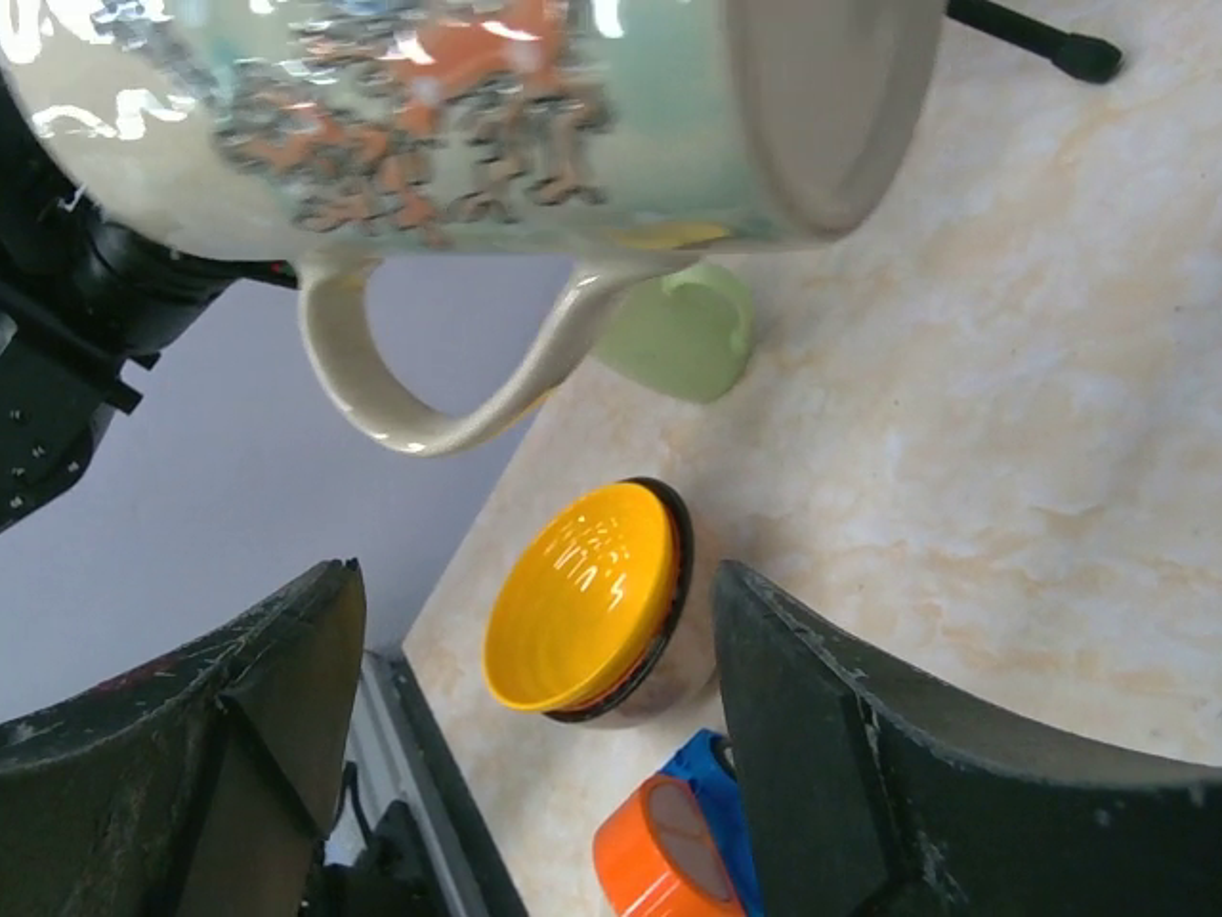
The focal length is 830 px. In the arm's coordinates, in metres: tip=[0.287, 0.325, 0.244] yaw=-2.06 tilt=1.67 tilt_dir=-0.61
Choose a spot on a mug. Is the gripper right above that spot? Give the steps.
Mug: at (325, 134)
Where the gripper would land: (1108, 902)
Error right in the image ≈ 0.037 m (measured parallel to the ground, though from here the point appears left of the landing spot)
Error up in the image ≈ 0.018 m
Image right, in the arm's axes = (cos(yaw), sin(yaw)) = (cos(-2.06), sin(-2.06)) = (-0.470, -0.883)
Image up, in the arm's axes = (-sin(yaw), cos(yaw)) = (0.883, -0.470)
Move = error right × image right + error up × image up = 0.037 × (-0.470, -0.883) + 0.018 × (0.883, -0.470) = (-0.001, -0.041) m
Goal = tip + move = (0.287, 0.325) + (-0.001, -0.041) = (0.286, 0.284) m
Length of the move = √((-0.001)² + (-0.041)²) = 0.041 m
Lined up (within 0.02 m)? 0.041 ≥ 0.02, so no
